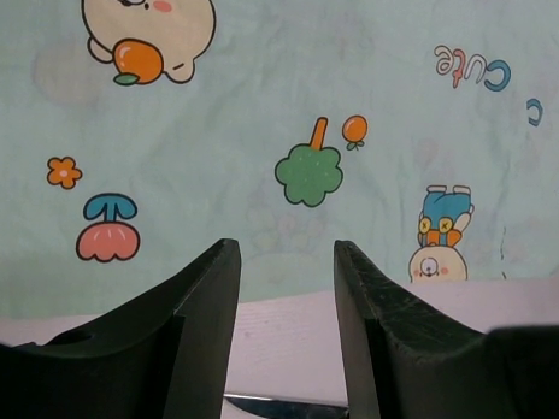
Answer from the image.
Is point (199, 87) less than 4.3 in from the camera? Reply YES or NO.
NO
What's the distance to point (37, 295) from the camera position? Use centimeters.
24.8
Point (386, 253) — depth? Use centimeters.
37.2
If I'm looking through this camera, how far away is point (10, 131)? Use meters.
0.226
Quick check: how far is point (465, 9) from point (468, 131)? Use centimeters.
9.9
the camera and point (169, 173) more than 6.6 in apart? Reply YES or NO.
YES
